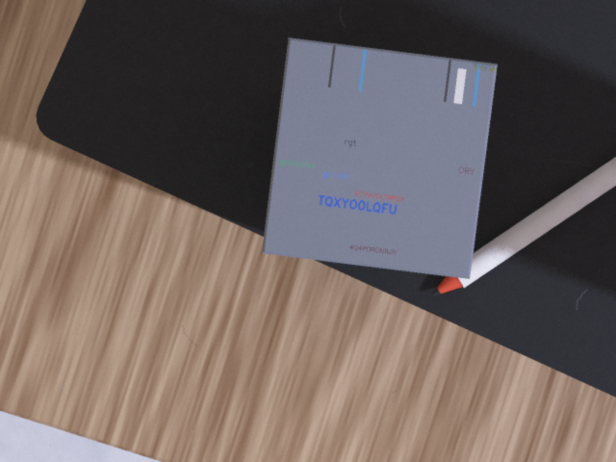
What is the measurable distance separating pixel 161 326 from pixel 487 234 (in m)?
0.16

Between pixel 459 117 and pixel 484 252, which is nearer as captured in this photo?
pixel 459 117

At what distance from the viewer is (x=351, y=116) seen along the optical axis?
17.45 inches

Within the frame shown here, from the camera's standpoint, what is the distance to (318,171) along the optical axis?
0.44 meters

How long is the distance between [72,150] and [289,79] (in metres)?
0.23

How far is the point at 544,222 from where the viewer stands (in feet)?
2.08

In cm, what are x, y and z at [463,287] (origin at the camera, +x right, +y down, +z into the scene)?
(7.5, 2.7, 64.1)

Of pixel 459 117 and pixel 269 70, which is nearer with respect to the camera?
pixel 459 117

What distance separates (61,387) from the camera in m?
0.65

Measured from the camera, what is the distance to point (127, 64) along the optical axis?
0.64m

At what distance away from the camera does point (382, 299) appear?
0.65 meters

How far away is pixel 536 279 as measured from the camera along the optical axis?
25.40 inches

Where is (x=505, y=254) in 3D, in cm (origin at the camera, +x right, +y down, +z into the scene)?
(9.4, 1.1, 63.4)

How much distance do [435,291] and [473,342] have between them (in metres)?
0.03

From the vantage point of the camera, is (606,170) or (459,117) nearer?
(459,117)

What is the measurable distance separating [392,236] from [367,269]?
0.659 ft

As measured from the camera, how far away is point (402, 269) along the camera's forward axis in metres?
0.45

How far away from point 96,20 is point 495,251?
0.22 m

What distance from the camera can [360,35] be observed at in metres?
0.64

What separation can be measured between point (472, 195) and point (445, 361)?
21.6 centimetres

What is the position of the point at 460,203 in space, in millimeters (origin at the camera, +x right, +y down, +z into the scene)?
(51, -9, 444)
